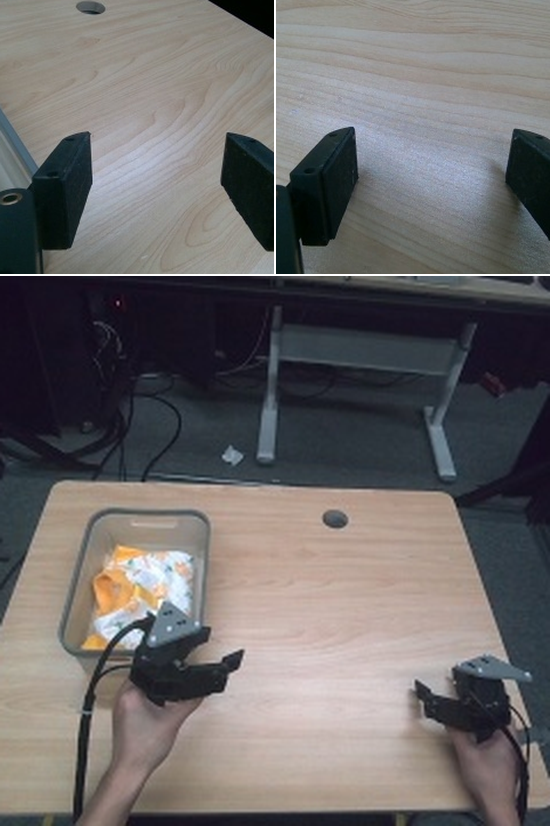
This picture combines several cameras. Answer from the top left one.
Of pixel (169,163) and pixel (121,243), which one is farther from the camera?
pixel (169,163)

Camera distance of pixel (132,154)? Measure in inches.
10.1

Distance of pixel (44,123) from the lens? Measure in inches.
10.3

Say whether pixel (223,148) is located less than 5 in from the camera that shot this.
no

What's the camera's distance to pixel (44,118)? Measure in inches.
10.5

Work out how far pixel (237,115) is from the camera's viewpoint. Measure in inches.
12.6

